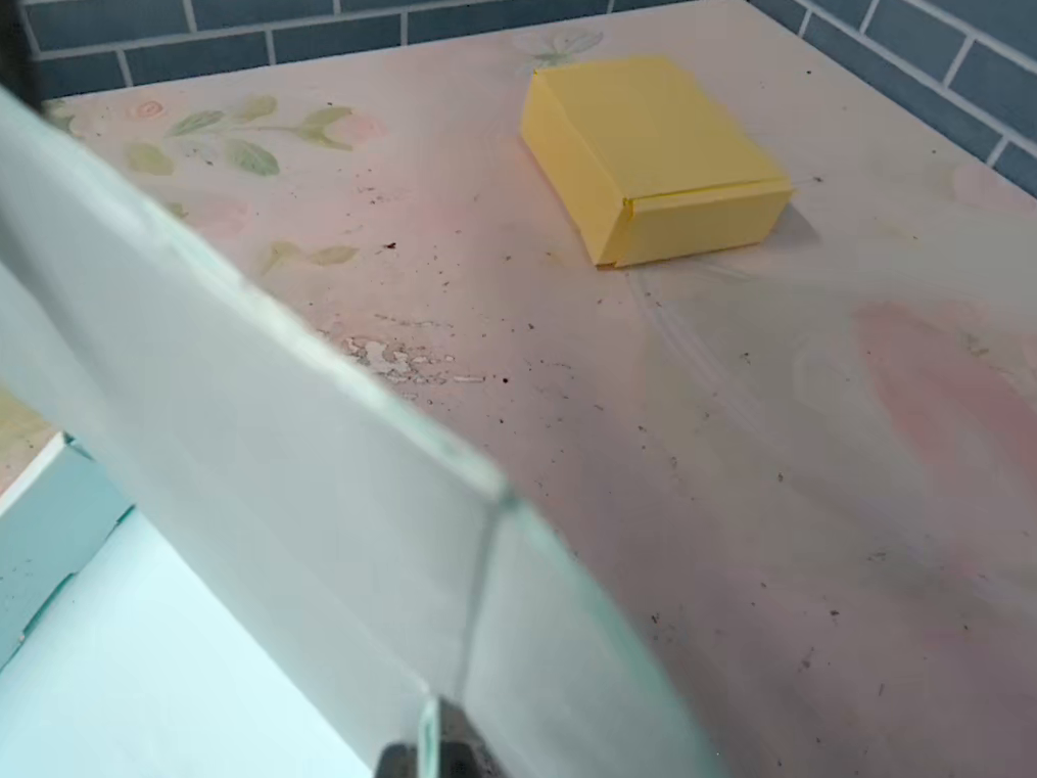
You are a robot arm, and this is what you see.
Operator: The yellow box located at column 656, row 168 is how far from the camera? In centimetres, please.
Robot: About 40.4 cm
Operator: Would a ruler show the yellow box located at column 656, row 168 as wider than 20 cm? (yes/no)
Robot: No
